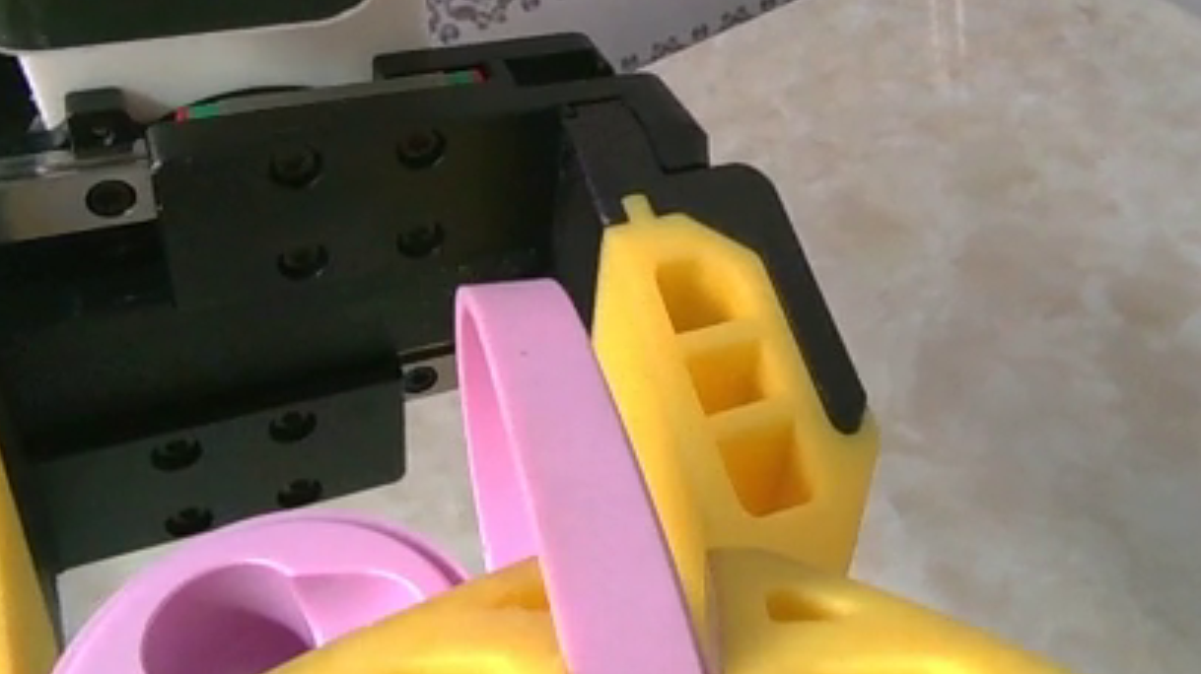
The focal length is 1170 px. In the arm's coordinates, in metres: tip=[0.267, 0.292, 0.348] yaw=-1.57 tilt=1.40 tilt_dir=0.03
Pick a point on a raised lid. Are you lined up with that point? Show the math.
Raised lid: pixel (584, 542)
Spot straight below the gripper: (677, 605)
Error right in the picture ≈ -0.002 m
Error up in the picture ≈ -0.010 m, after correcting for the viewing angle (in raw pixels, the point is above the landing spot)
Picture right, in the arm's axes = (cos(yaw), sin(yaw)) = (cos(-1.57), sin(-1.57)) = (0.001, -1.000)
Picture up, in the arm's axes = (-sin(yaw), cos(yaw)) = (1.000, 0.001)
Move = error right · picture right + error up · picture up = -0.002 · (0.001, -1.000) + (-0.010) · (1.000, 0.001) = (-0.010, 0.002) m
Goal = tip + move = (0.267, 0.292) + (-0.010, 0.002) = (0.257, 0.294) m
Distance to move = √((-0.010)² + 0.002²) = 0.010 m
Lined up (within 0.02 m)? 0.010 < 0.02, so yes
